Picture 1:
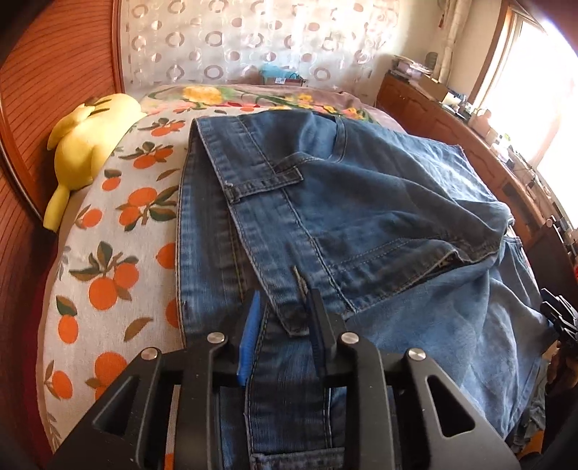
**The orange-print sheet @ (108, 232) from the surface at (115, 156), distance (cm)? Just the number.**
11.5

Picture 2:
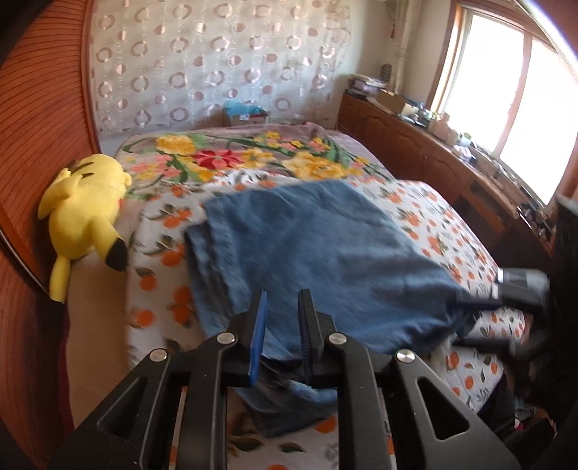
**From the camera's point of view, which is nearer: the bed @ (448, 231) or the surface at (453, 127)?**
bed @ (448, 231)

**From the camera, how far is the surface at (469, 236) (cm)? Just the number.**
39.8

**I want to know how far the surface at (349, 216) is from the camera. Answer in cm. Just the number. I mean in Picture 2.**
28.9

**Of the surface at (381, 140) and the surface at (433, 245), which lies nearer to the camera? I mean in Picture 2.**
surface at (433, 245)

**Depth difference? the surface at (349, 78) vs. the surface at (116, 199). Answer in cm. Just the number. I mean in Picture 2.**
127.2

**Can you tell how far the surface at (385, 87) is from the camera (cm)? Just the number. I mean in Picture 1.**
161.7

